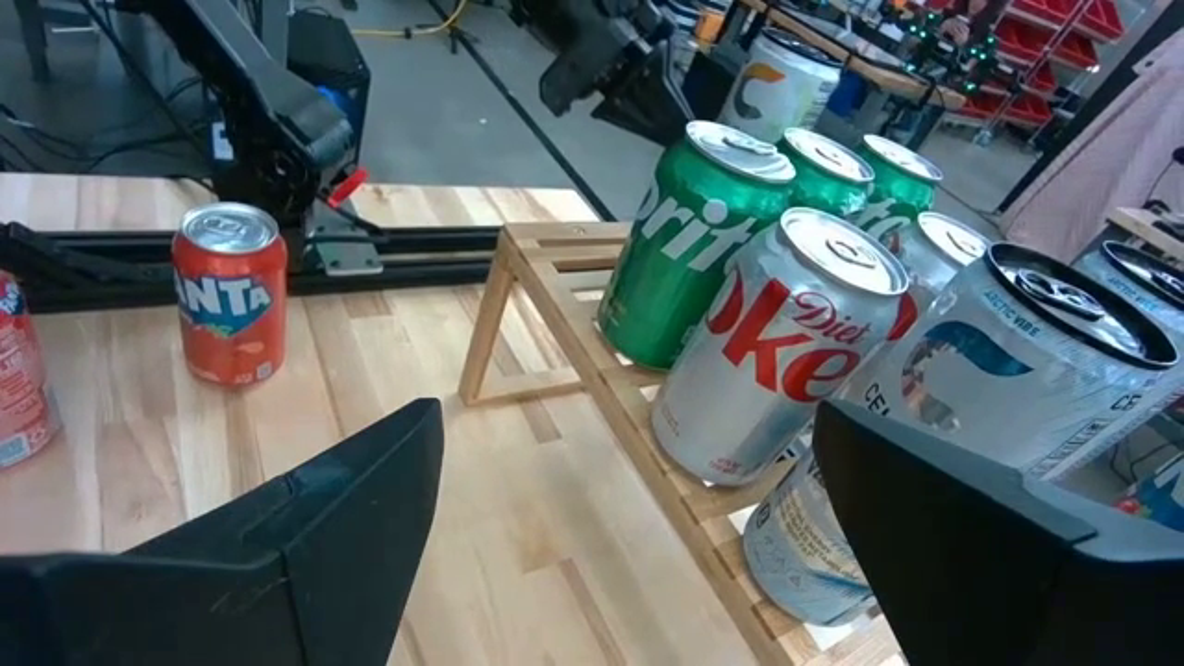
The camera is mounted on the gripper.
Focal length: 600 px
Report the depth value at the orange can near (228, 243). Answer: Somewhere near 0.367 meters.
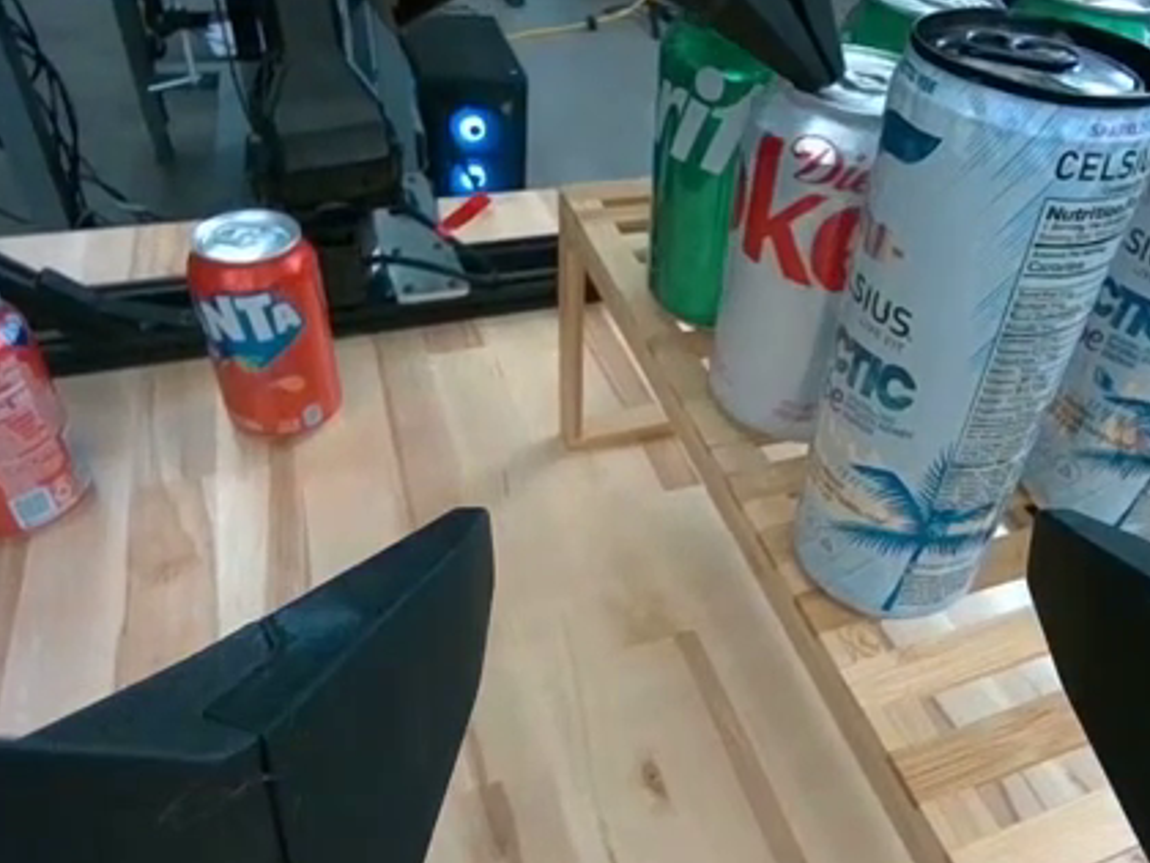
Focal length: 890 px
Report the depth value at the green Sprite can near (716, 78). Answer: Somewhere near 0.296 meters.
